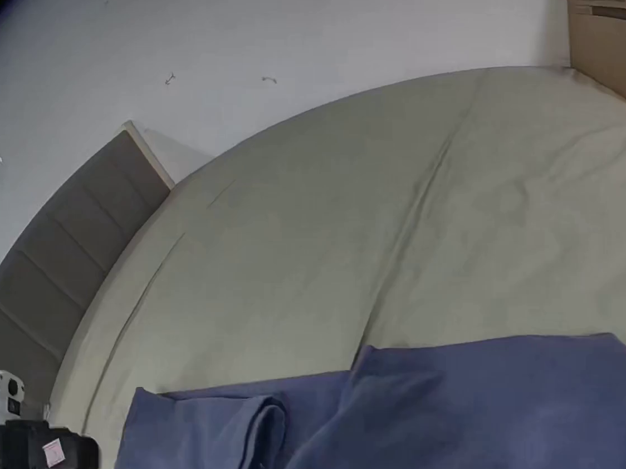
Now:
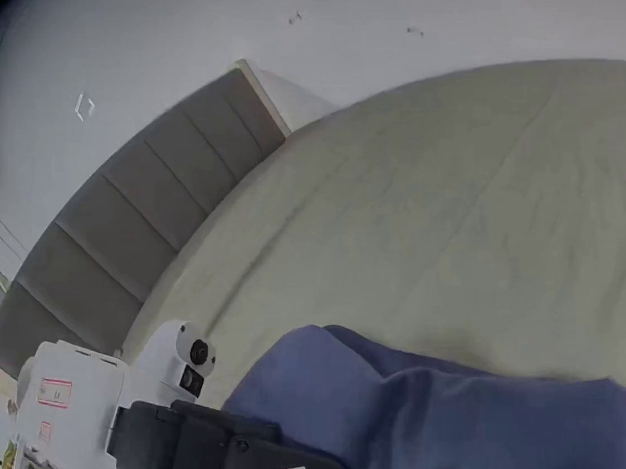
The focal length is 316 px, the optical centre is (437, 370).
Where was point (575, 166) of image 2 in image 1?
[319, 200]
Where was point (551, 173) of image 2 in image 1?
[300, 212]
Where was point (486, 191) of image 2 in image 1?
[255, 239]
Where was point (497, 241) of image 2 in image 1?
[246, 279]
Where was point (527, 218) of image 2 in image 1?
[268, 257]
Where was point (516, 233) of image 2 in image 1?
[257, 270]
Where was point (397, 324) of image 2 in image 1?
[188, 348]
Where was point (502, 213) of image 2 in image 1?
[256, 256]
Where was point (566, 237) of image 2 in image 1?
[283, 265]
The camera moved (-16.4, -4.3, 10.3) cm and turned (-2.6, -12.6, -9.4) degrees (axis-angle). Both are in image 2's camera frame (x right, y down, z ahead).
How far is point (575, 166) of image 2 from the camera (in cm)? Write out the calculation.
In image 1: (319, 200)
Lens distortion: too large to triangulate
Estimated depth ≈ 24.4 cm
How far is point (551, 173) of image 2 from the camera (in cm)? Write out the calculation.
In image 1: (300, 212)
Lens distortion: too large to triangulate
Estimated depth ≈ 24.8 cm
